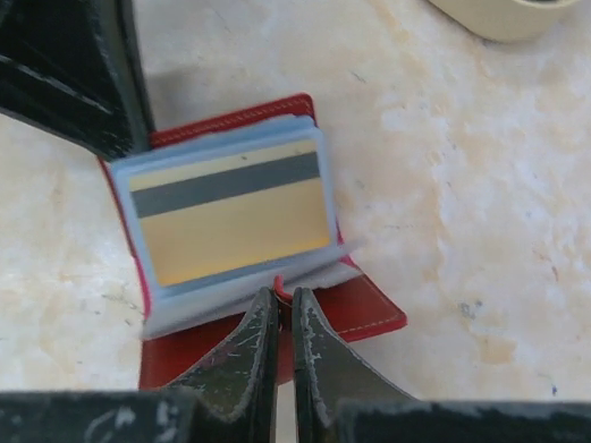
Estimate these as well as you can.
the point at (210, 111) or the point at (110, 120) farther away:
The point at (210, 111)
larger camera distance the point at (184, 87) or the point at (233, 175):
The point at (184, 87)
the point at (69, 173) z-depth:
25.1 centimeters
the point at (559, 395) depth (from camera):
25.2 centimeters
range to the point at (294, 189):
22.8 centimeters
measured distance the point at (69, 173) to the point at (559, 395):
27.9 centimeters
